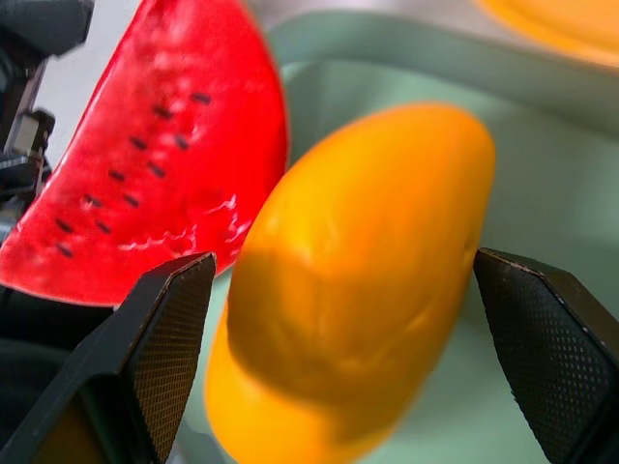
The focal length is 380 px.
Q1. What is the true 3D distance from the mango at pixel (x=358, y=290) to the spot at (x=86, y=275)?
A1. 0.114 m

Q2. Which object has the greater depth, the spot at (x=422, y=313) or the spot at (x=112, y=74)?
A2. the spot at (x=112, y=74)

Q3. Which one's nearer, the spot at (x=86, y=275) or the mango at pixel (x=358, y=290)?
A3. the mango at pixel (x=358, y=290)

